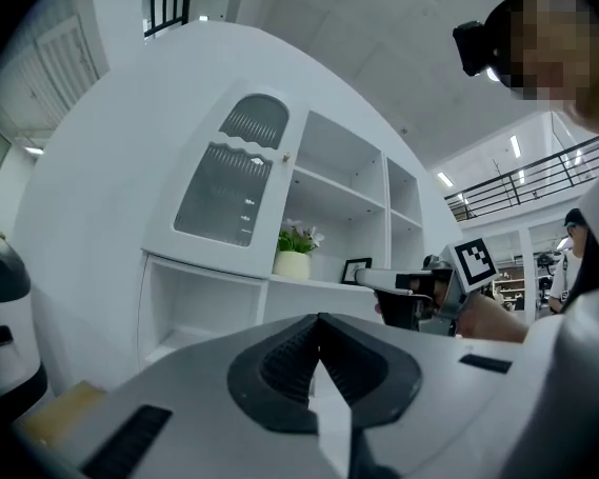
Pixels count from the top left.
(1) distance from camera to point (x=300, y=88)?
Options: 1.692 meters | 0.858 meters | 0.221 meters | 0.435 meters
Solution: 0.858 meters
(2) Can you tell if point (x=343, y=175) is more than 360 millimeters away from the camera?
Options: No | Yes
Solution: Yes
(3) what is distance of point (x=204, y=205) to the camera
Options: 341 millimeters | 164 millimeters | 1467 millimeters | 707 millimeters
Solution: 341 millimeters
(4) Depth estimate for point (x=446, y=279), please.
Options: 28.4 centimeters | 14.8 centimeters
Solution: 14.8 centimeters
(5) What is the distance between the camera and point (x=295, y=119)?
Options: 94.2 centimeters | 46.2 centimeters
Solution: 46.2 centimeters
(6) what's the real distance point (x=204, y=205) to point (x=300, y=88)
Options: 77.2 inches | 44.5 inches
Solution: 44.5 inches
